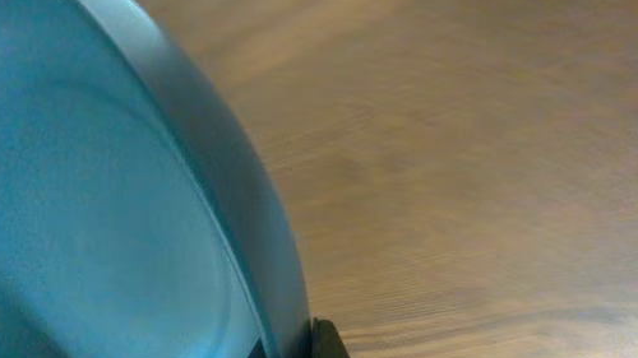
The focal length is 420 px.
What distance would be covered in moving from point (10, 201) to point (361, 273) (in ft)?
0.840

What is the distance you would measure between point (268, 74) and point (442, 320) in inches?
9.96

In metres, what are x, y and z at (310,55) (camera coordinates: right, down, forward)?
(-0.008, -0.108, 0.367)

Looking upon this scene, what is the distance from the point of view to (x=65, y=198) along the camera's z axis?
0.414ft

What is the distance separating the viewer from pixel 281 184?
1.200 feet

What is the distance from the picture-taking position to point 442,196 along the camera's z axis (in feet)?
1.060

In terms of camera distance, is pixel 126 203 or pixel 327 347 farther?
pixel 126 203

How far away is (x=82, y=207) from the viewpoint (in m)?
0.125

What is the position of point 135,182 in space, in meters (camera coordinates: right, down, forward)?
(-0.053, 0.001, 0.116)

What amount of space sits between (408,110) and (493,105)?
6.1 cm

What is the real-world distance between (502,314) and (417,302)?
0.058 m

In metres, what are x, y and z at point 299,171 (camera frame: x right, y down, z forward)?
(-0.018, -0.006, 0.361)

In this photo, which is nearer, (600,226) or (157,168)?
(157,168)

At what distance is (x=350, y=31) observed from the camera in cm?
35.8

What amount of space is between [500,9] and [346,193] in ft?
0.591

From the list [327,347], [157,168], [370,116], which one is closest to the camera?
[327,347]

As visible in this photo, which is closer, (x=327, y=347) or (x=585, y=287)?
(x=327, y=347)

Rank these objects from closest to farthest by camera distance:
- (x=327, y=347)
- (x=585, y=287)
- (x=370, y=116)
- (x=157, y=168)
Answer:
(x=327, y=347)
(x=157, y=168)
(x=585, y=287)
(x=370, y=116)

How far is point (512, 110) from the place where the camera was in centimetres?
31.4

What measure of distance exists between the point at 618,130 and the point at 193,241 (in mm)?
299

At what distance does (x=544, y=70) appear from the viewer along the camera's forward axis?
309 mm

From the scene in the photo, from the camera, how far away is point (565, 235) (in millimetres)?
296

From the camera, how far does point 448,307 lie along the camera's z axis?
12.38 inches
